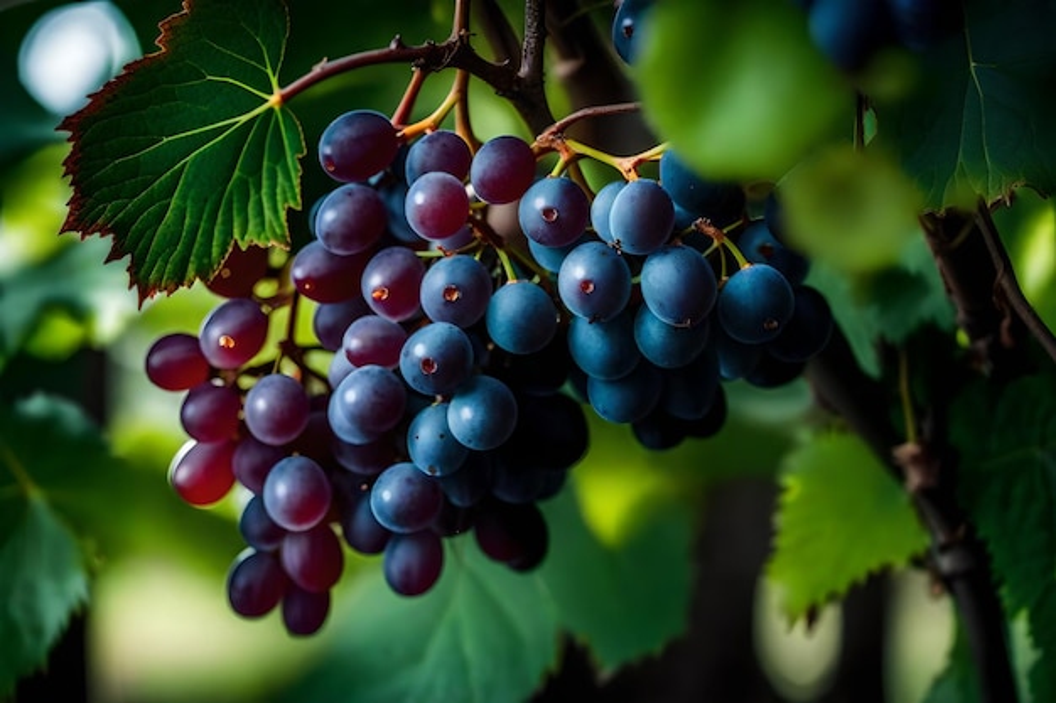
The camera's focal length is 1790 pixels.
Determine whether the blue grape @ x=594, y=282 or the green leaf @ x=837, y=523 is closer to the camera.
I'd say the blue grape.
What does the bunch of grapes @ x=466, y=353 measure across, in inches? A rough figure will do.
Roughly 7 inches.
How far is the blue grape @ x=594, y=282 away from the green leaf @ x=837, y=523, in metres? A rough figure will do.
My estimate is 0.25 metres.
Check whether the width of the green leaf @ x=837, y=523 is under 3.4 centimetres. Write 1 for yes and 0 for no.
0
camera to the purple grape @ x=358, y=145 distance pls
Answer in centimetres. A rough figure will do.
Somewhere near 44 centimetres.
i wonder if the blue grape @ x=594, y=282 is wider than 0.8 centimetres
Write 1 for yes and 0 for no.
1
